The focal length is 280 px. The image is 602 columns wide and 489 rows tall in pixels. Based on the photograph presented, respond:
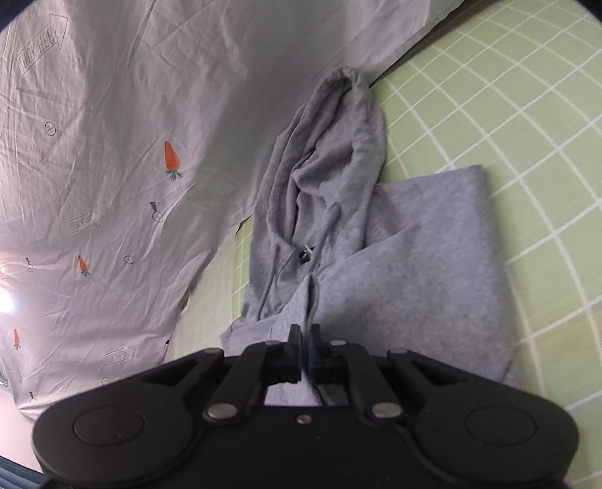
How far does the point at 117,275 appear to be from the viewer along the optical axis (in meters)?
0.595

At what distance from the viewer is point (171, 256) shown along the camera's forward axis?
1.904 ft

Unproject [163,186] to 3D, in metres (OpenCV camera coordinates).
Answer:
(-0.250, -0.133, 0.431)

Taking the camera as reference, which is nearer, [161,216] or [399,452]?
[399,452]

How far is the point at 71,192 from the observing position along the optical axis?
0.392 m

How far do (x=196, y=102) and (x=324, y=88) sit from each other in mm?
171

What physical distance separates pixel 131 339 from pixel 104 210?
0.461 meters

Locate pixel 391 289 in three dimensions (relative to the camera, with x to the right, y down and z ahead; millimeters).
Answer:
(56, 18, 178)

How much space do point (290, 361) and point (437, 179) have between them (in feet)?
0.559

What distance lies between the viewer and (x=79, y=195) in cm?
40.6

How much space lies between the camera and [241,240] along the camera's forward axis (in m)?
0.483

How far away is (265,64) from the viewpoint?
282 millimetres

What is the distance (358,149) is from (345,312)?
148mm

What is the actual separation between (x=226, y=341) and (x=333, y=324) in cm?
22.6

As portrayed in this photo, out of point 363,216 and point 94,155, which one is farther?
point 94,155

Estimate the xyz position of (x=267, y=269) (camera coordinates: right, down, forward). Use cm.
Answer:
(-4.7, 0.9, 33.4)

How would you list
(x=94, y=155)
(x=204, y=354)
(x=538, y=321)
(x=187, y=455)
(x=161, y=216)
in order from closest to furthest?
(x=187, y=455) < (x=204, y=354) < (x=538, y=321) < (x=94, y=155) < (x=161, y=216)

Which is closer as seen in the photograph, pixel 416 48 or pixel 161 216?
pixel 416 48

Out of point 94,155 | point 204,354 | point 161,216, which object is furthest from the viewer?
point 161,216

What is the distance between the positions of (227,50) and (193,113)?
10.5 cm

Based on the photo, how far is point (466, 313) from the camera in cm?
13.6

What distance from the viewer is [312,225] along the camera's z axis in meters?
0.303

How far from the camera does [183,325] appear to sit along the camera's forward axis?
26.32 inches
